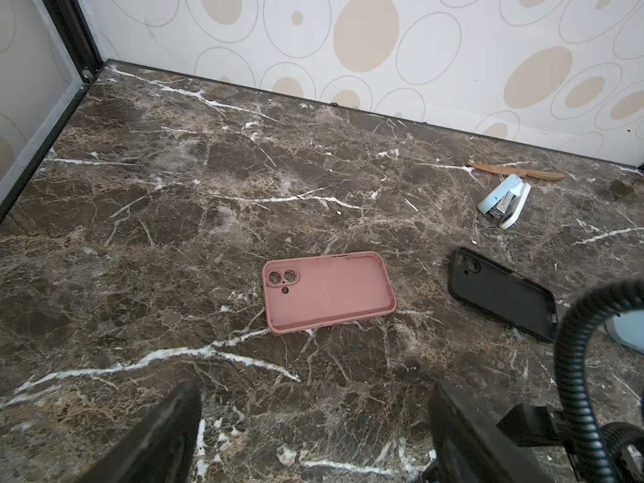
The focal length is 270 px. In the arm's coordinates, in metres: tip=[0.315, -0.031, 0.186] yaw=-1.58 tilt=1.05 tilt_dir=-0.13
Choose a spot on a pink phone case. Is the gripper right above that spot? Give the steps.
Pink phone case: at (326, 290)
Where the gripper would land: (271, 415)
Error right in the image ≈ 0.054 m
Error up in the image ≈ 0.115 m
Image right, in the arm's axes = (cos(yaw), sin(yaw)) = (cos(-1.58), sin(-1.58)) = (-0.009, -1.000)
Image up, in the arm's axes = (-sin(yaw), cos(yaw)) = (1.000, -0.009)
Move = error right * image right + error up * image up = 0.054 * (-0.009, -1.000) + 0.115 * (1.000, -0.009) = (0.115, -0.055) m
Target = tip + move = (0.315, -0.031) + (0.115, -0.055) = (0.430, -0.086) m
Length of the move = sqrt(0.115^2 + (-0.055)^2) = 0.127 m
Lined up (within 0.02 m)? 0.127 >= 0.02, so no
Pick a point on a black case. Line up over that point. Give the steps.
Black case: at (501, 292)
Where the gripper would land: (271, 415)
Error right in the image ≈ 0.293 m
Error up in the image ≈ 0.129 m
Image right, in the arm's axes = (cos(yaw), sin(yaw)) = (cos(-1.58), sin(-1.58)) = (-0.009, -1.000)
Image up, in the arm's axes = (-sin(yaw), cos(yaw)) = (1.000, -0.009)
Move = error right * image right + error up * image up = 0.293 * (-0.009, -1.000) + 0.129 * (1.000, -0.009) = (0.126, -0.294) m
Target = tip + move = (0.315, -0.031) + (0.126, -0.294) = (0.441, -0.325) m
Length of the move = sqrt(0.126^2 + (-0.294)^2) = 0.320 m
Lined up before moving (within 0.02 m)? 0.320 >= 0.02, so no
